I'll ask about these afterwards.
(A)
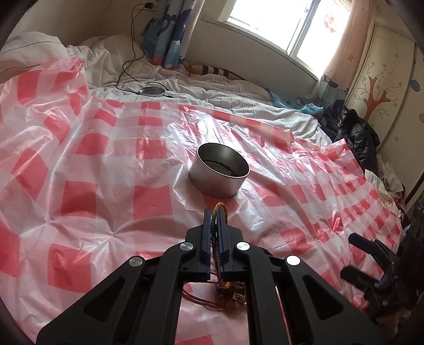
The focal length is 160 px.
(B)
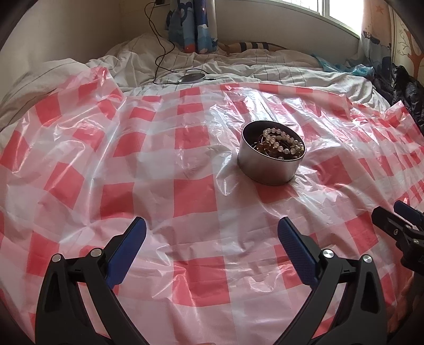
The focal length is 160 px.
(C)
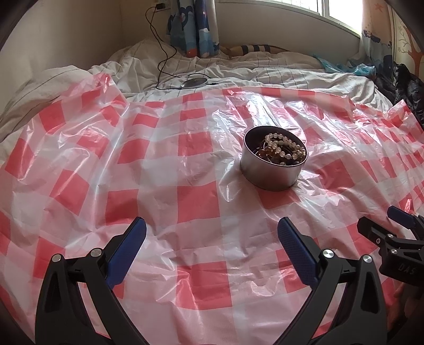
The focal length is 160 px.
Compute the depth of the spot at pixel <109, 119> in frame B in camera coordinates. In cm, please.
29.4 centimetres
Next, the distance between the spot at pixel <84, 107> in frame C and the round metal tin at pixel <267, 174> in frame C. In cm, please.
37.0 centimetres
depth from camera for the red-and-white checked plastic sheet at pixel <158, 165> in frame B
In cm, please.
23.0 centimetres
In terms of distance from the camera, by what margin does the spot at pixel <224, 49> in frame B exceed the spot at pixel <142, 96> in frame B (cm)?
30.2 centimetres
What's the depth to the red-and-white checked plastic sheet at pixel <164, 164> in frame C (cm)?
24.5 centimetres
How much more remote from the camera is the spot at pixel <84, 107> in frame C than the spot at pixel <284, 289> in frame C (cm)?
11.9 centimetres
